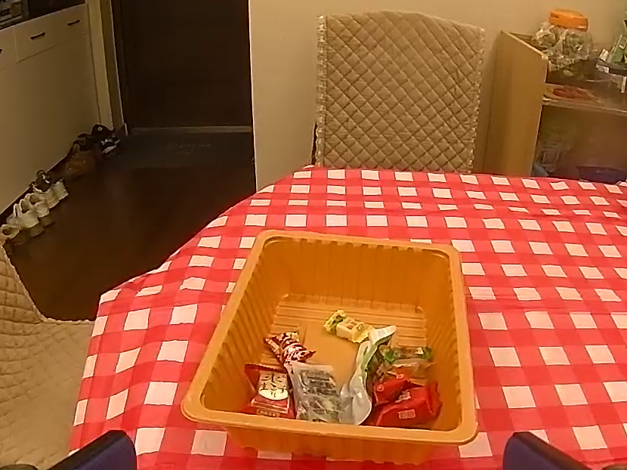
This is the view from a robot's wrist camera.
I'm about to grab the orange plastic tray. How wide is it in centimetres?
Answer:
21.3
